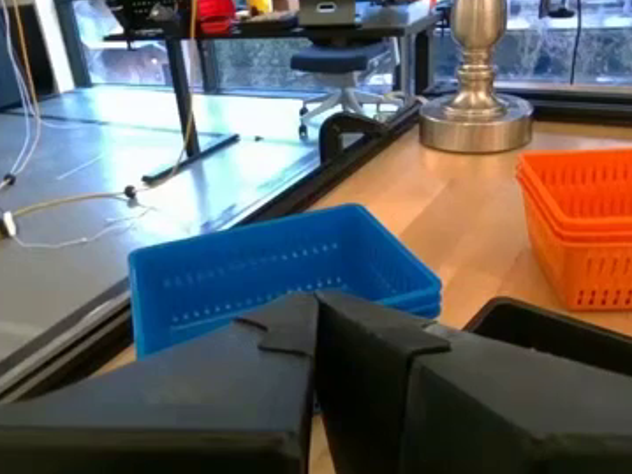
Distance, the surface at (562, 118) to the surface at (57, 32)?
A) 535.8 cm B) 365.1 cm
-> B) 365.1 cm
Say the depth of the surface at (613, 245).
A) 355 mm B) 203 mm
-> A) 355 mm
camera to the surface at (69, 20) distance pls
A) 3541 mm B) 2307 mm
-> A) 3541 mm
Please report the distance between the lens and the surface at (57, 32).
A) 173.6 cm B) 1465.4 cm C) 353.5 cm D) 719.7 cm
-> C) 353.5 cm
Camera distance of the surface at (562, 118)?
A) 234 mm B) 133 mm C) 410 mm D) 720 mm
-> D) 720 mm
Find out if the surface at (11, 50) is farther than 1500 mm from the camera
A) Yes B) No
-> A) Yes
